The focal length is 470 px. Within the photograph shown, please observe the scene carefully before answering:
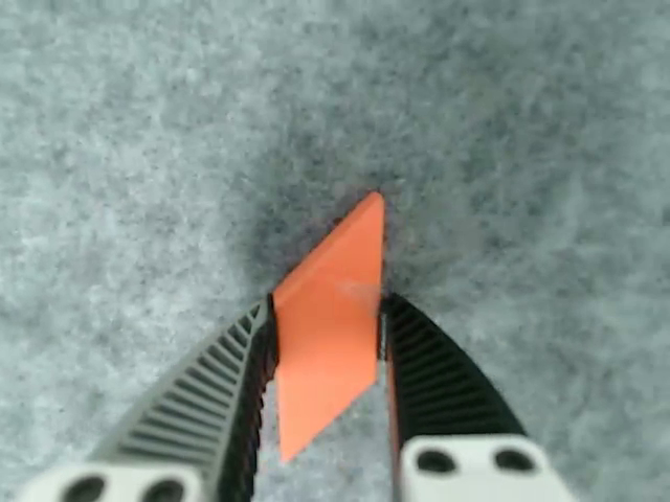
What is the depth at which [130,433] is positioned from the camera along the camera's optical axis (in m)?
0.082

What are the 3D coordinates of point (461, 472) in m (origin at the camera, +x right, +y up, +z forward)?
(0.020, -0.033, 0.071)

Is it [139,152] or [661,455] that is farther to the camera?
[661,455]

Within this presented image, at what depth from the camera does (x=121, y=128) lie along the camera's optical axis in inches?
4.20

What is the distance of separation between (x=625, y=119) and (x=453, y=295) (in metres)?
0.057

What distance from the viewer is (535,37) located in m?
0.101

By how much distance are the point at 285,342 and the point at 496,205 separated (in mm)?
62

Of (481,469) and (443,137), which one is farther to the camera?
(443,137)

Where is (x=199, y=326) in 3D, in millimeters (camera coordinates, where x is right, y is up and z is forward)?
(-34, -21, 127)

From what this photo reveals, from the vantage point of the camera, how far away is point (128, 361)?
0.131 meters

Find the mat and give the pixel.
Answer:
(523, 127)

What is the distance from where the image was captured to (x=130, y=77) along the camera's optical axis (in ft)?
0.336

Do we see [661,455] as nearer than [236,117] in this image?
No

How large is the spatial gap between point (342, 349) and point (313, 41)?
0.073 metres

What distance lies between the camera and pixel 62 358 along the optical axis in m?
0.130

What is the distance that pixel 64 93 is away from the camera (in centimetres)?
10.3

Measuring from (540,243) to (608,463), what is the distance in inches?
3.34

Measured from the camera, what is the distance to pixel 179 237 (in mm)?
116
